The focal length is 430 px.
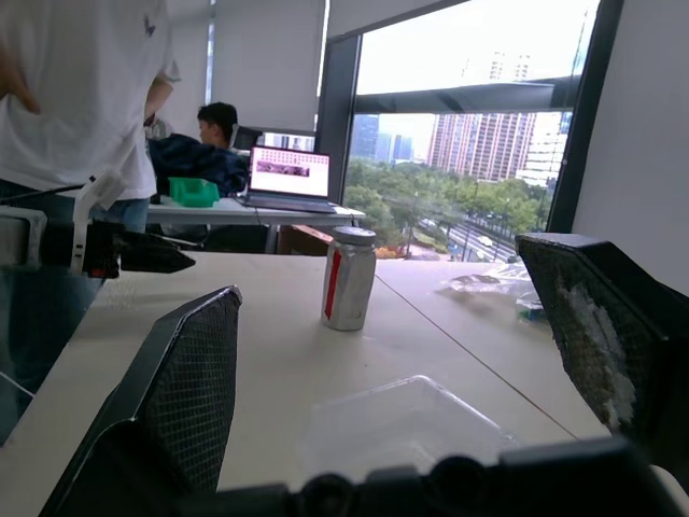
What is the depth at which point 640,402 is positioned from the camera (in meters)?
0.06

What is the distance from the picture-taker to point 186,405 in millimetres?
69

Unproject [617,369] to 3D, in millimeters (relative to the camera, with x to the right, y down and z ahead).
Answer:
(43, 17, 66)

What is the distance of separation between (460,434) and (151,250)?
0.34 meters

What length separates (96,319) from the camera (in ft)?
1.25

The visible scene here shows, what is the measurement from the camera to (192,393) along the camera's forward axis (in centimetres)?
7.1

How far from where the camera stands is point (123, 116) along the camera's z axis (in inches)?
37.90

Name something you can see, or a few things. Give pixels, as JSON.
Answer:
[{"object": "laptop", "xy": [289, 176]}]

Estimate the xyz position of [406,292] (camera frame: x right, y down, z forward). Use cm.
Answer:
(9.8, 5.1, 64.2)

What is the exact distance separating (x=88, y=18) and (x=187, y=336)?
107.2 centimetres

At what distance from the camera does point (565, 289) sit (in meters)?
0.08

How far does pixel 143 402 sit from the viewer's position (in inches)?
2.40

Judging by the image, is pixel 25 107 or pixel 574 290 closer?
pixel 574 290

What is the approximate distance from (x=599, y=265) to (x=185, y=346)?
0.235 ft

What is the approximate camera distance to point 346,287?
469 millimetres

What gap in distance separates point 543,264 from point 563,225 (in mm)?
877

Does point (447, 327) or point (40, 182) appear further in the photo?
point (40, 182)

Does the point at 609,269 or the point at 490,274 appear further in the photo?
the point at 490,274
